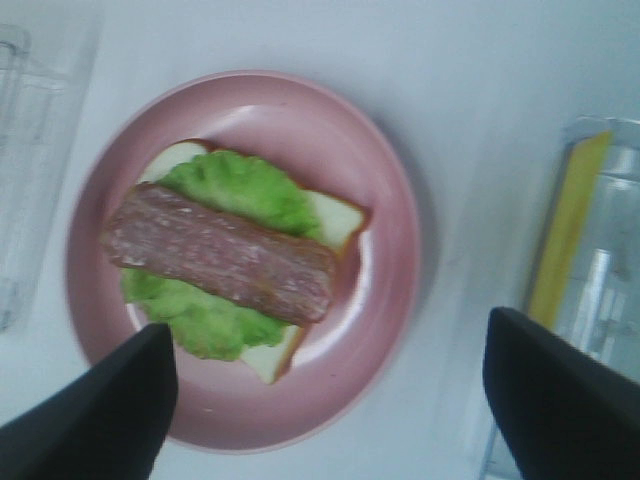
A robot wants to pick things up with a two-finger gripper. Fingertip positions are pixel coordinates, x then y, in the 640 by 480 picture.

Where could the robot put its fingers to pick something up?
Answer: [[531, 227], [589, 238]]

